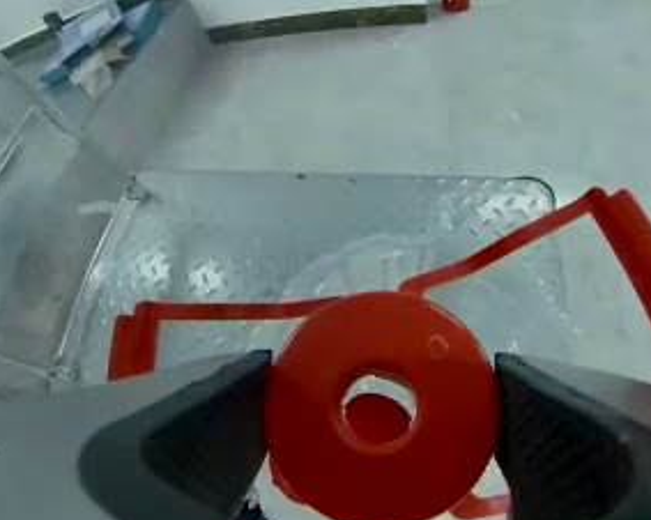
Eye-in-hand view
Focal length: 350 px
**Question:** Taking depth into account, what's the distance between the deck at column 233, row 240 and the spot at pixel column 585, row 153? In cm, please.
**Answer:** Roughly 96.8 cm.

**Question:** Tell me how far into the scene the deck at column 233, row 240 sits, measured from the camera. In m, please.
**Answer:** Roughly 0.764 m.

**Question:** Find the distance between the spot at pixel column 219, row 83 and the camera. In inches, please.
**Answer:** Roughly 52.7 in.

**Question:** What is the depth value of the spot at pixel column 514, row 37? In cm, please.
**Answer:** Roughly 101.4 cm.

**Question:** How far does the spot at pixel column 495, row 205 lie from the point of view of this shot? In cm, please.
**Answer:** Roughly 62.2 cm.

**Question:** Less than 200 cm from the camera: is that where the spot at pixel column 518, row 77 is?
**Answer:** Yes.

